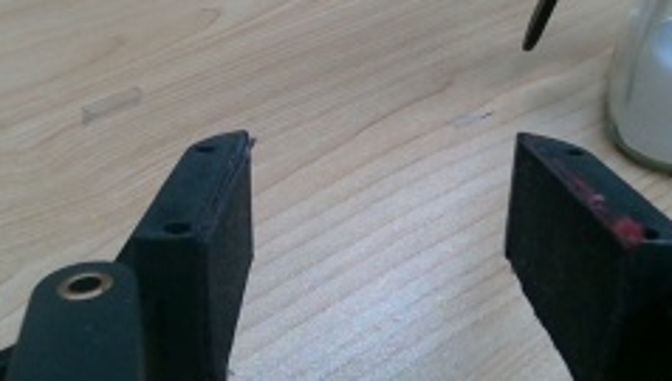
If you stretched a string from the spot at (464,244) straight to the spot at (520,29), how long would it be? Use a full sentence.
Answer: The direct distance between the spot at (464,244) and the spot at (520,29) works out to 12.1 centimeters.
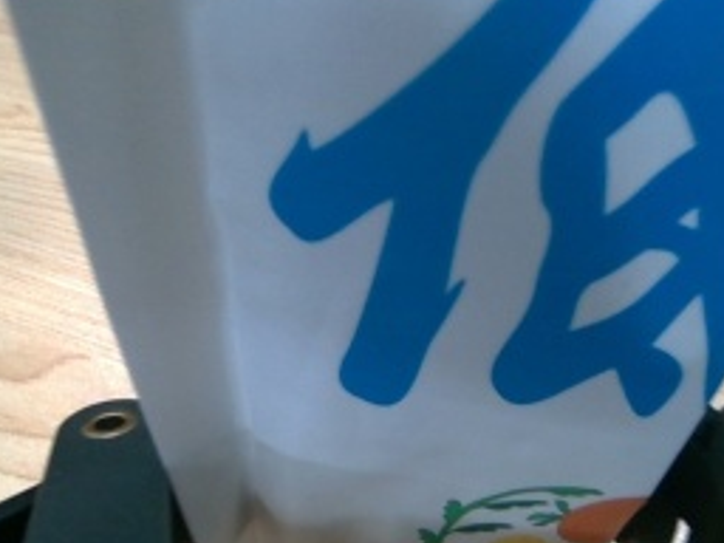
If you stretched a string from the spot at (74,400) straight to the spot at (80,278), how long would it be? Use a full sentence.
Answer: The direct distance between the spot at (74,400) and the spot at (80,278) works out to 4.5 centimeters.
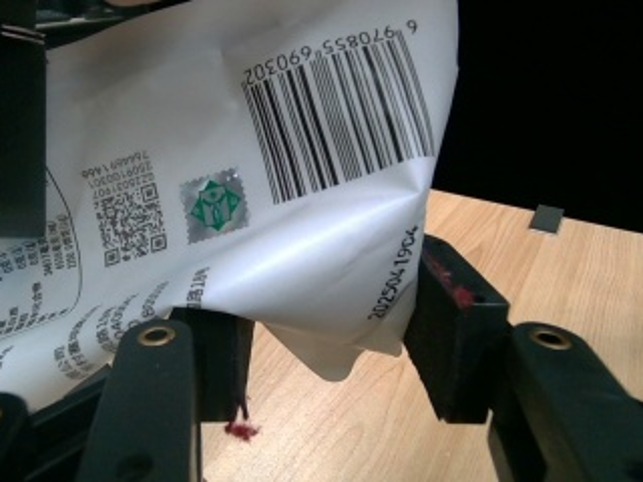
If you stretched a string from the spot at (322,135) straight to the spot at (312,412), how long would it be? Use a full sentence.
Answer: The direct distance between the spot at (322,135) and the spot at (312,412) works out to 17.8 centimeters.
